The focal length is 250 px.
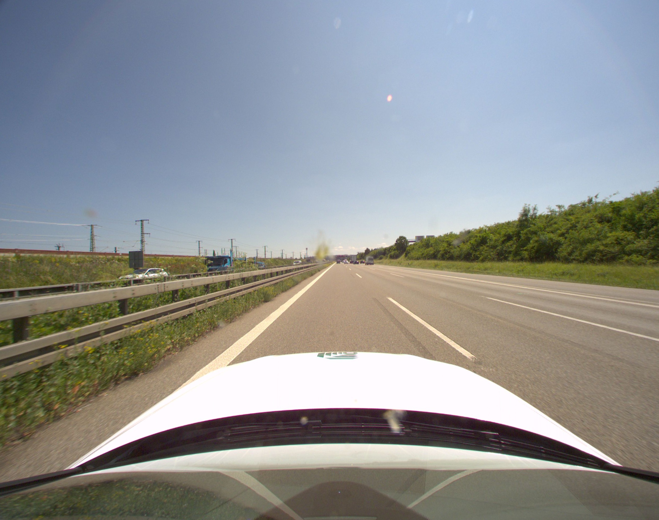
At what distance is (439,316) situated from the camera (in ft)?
21.1

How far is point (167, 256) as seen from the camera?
50692 mm

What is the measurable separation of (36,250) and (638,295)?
164ft

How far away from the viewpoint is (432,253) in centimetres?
5535

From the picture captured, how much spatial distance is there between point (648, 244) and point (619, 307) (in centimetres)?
1748

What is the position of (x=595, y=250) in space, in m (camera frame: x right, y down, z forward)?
(21.92, -0.62, 20.66)

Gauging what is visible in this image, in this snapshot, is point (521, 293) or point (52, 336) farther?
point (521, 293)

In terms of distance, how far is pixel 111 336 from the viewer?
3412 mm

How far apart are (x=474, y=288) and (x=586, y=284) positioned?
6.67m

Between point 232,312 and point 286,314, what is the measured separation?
146 cm

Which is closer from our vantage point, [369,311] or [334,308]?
[369,311]

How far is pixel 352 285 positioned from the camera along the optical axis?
15006mm

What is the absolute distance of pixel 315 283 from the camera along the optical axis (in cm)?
1638

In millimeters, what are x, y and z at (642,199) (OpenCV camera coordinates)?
(25345, -4780, 20241)

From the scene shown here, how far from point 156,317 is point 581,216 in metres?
35.4

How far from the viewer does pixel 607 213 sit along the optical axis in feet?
76.7

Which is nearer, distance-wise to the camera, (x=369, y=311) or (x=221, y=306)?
(x=221, y=306)

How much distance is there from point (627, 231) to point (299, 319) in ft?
88.7

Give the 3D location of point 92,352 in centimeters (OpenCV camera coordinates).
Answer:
(-286, 110, 292)

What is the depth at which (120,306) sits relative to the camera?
4.20 metres

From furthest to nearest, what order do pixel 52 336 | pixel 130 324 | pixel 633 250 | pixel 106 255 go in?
pixel 106 255 → pixel 633 250 → pixel 130 324 → pixel 52 336

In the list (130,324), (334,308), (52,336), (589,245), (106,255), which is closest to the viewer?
(52,336)

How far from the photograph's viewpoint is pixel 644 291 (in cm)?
1050
